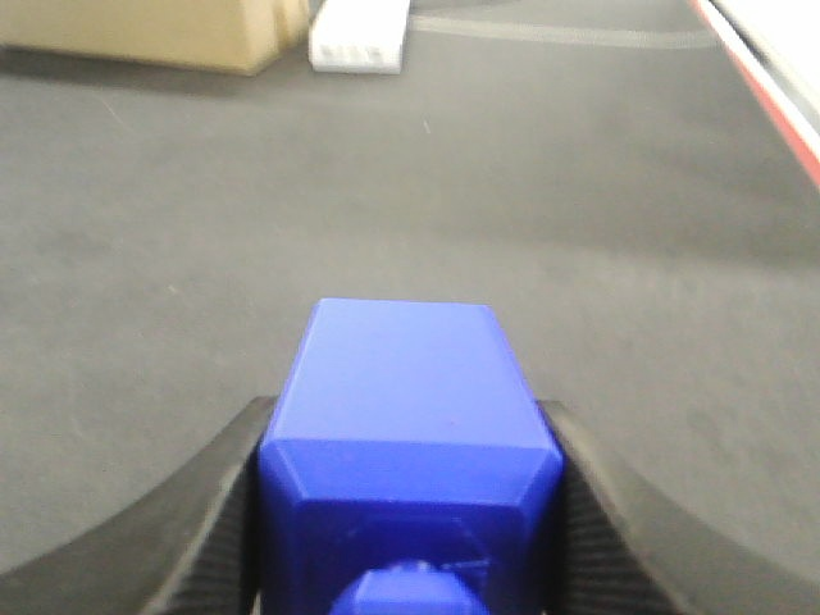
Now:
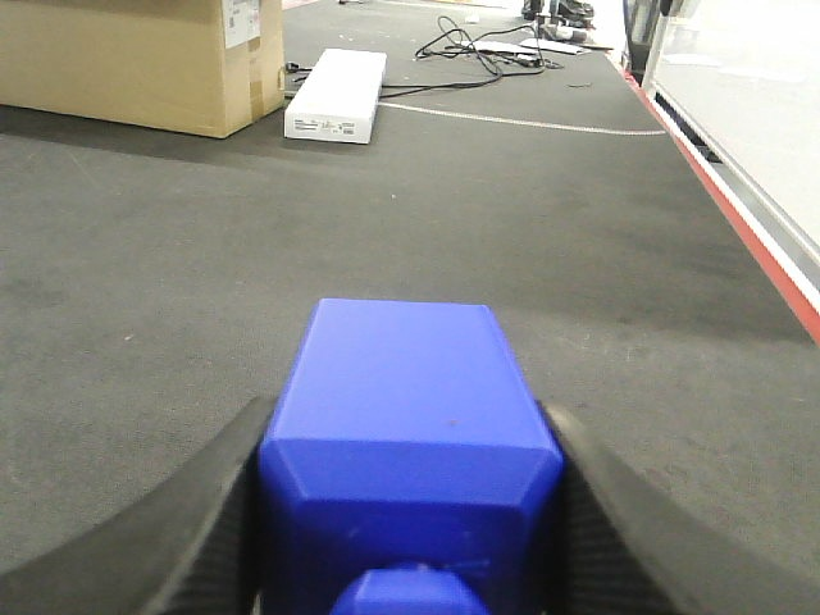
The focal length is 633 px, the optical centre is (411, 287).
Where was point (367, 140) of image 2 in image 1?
[398, 66]
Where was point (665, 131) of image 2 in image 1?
[713, 33]
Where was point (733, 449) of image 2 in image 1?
[784, 385]
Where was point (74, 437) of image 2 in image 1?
[131, 390]
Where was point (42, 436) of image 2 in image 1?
[101, 389]
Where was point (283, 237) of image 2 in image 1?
[317, 177]
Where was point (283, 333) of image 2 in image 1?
[323, 279]
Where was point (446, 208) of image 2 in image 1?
[482, 137]
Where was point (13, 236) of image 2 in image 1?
[52, 187]
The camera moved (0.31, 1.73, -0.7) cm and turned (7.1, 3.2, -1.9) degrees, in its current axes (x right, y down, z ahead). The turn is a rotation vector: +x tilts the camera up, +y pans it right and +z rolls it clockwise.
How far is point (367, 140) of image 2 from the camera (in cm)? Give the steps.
Match in image 1: (398, 66)
Lens distortion: small
Without the rotation = (398, 66) rotated by (-7.1, -3.2, 1.9) degrees = (369, 149)
Disparity in y = 149 - 140 = 9 px, too small to triangulate
Depth by eye ≈ 103.1 cm
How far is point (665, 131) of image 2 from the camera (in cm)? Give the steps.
Match in image 1: (713, 33)
Lens distortion: small
Without the rotation = (713, 33) rotated by (-7.1, -3.2, 1.9) degrees = (666, 134)
Disparity in y = 134 - 131 = 3 px, too small to triangulate
Depth by eye ≈ 124.3 cm
